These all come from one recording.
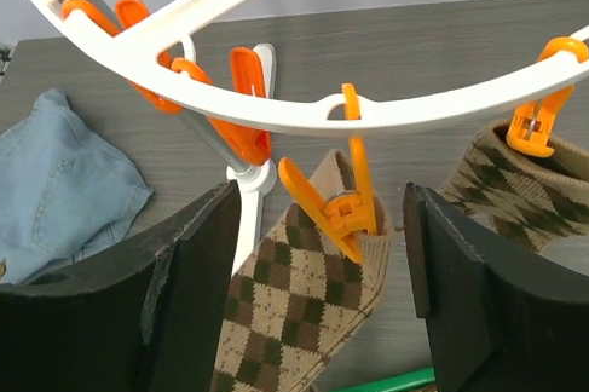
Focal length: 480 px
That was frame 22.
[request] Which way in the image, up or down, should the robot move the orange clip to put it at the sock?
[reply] Down.
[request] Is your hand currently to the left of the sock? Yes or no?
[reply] No.
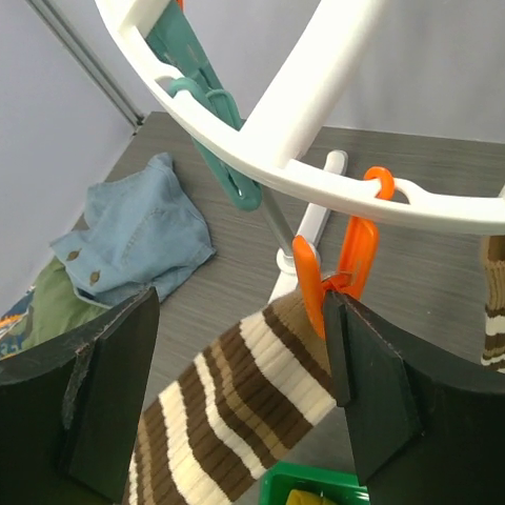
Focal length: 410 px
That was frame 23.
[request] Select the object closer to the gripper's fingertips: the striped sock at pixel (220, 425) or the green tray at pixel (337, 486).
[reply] The striped sock.
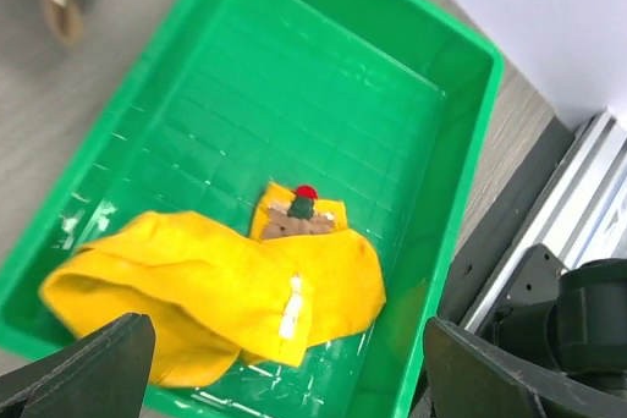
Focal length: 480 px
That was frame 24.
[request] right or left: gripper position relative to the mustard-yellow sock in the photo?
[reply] Right.
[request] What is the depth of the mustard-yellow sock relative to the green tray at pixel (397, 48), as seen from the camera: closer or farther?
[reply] Closer.
